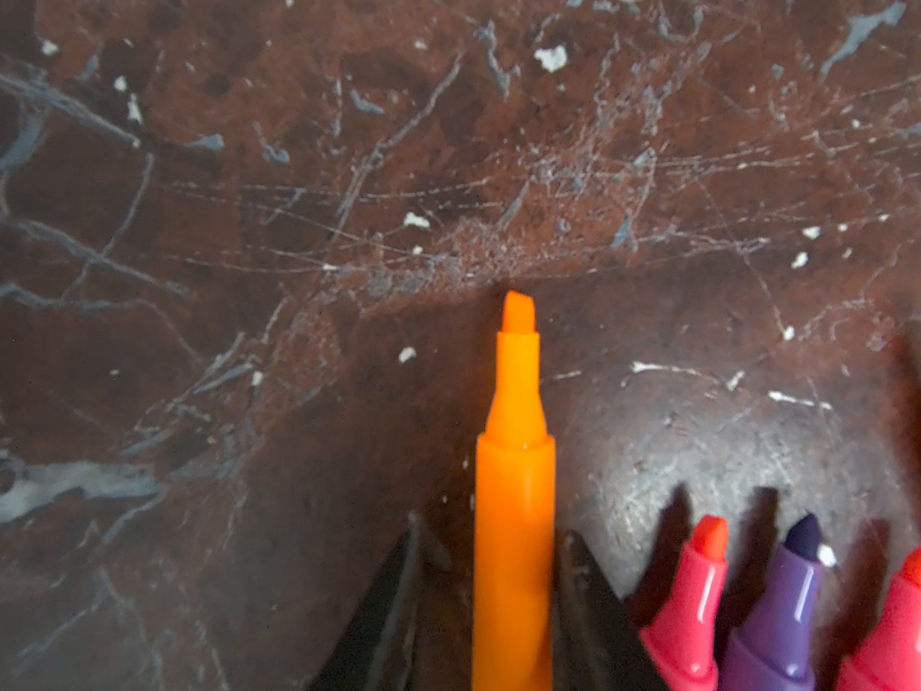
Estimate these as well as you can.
How far does the orange pen seen at <514, 452> sit from the gripper fingertips? Answer in a sentence.
=> Measured at the fingertips, my distance to the orange pen seen at <514, 452> is 0.025m.
Relative to the claw's center line in the wrist camera, how far up or down is the purple pen seen at <766, 682>? Answer in a sentence.
=> In the gripper frame, the vertical correction needed to align with the purple pen seen at <766, 682> is 0.015m down.
The purple pen seen at <766, 682> sits on which side of the fingers, left or right? Answer in a sentence.
=> Horizontally, the purple pen seen at <766, 682> is offset from the gripper to the right.
